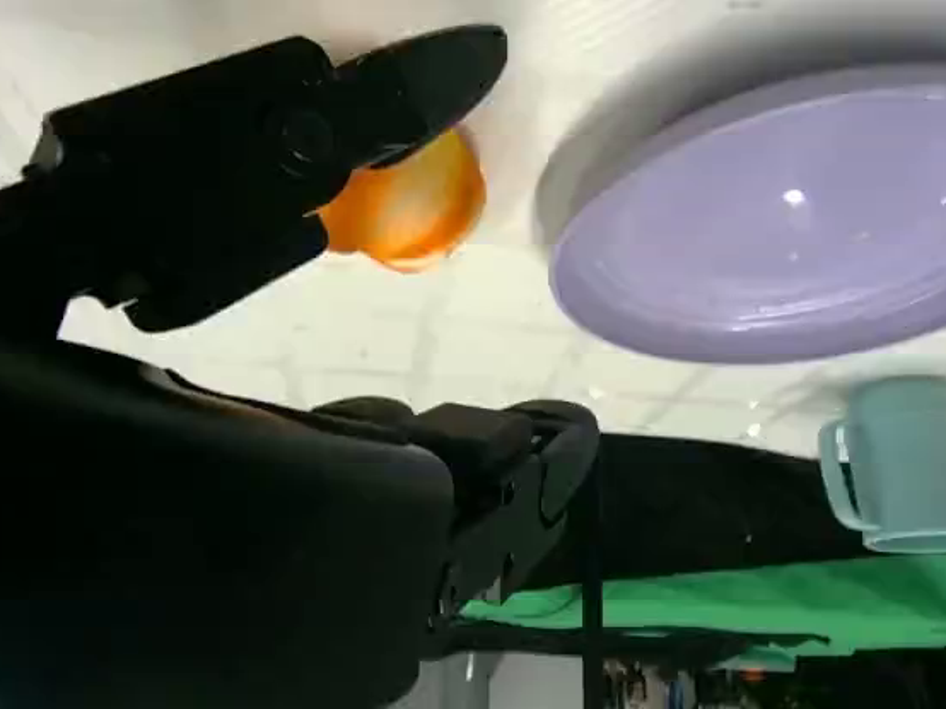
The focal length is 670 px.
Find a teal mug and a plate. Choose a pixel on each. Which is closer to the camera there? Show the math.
Teal mug: pixel (910, 462), depth ~ 38.8 cm
Plate: pixel (791, 222), depth ~ 27.4 cm
Depths: 27.4 < 38.8
Closer: plate
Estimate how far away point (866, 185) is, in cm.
25.2
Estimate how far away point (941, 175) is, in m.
0.243
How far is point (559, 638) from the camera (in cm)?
105.6
